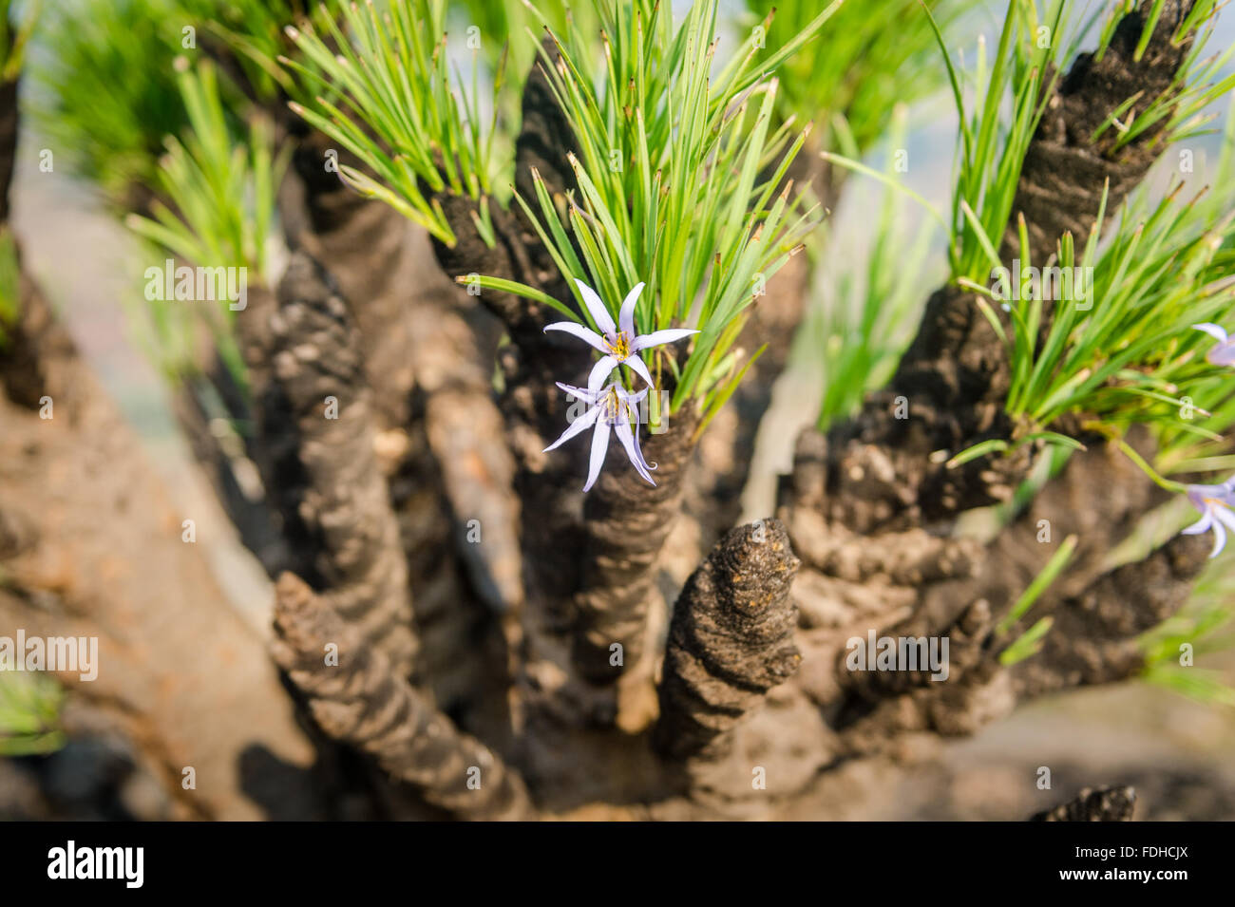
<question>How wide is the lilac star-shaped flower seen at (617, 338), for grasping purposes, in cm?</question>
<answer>4.2cm.</answer>
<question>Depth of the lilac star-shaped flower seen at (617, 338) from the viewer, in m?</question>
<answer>0.266m.</answer>
